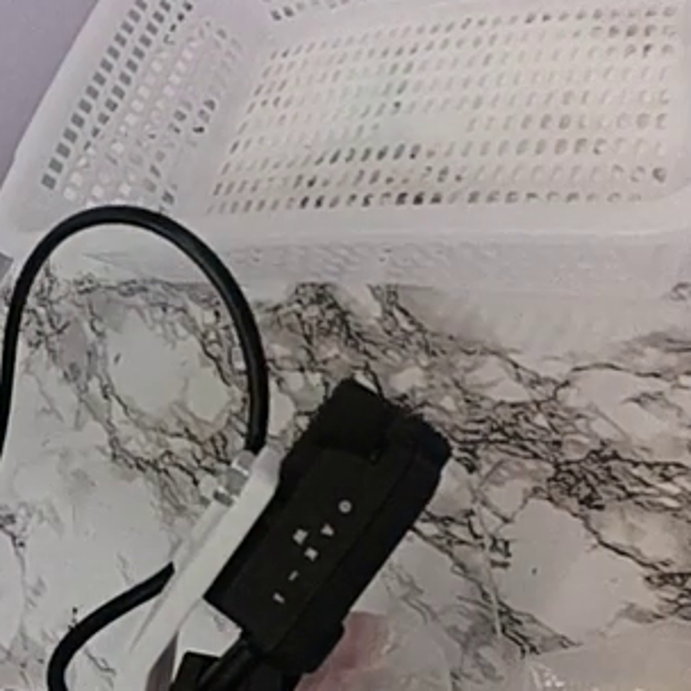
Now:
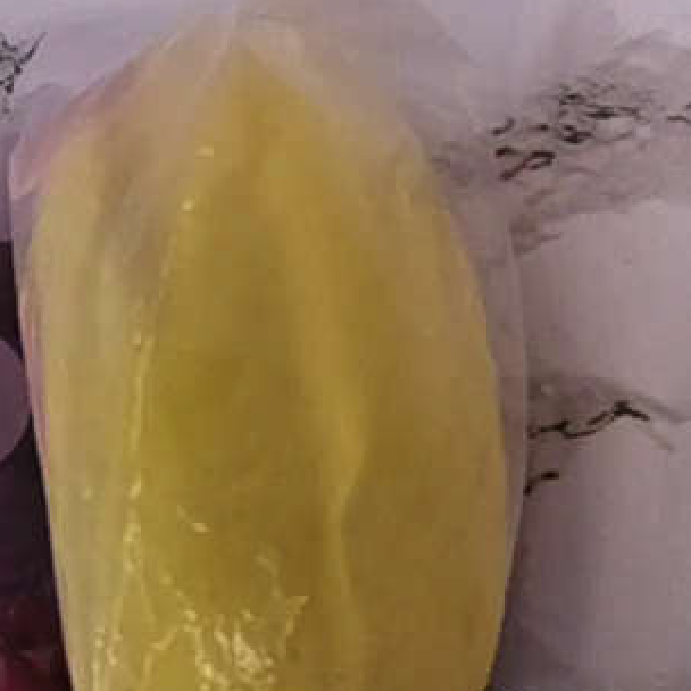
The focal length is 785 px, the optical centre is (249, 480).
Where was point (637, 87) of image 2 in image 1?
out of view
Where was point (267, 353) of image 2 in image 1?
out of view
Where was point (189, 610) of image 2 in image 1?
out of view
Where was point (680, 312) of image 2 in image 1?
out of view
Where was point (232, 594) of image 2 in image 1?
out of view
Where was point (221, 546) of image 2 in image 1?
out of view
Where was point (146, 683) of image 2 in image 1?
out of view
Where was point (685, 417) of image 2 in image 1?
out of view
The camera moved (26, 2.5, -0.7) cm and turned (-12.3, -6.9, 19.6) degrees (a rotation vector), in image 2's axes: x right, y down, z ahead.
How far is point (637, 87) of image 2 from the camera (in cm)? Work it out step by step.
In image 1: out of view, so can't triangulate
Depth by eye ≈ 9.9 cm
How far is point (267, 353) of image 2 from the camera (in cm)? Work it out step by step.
In image 1: out of view, so can't triangulate
Depth by eye ≈ 7.5 cm
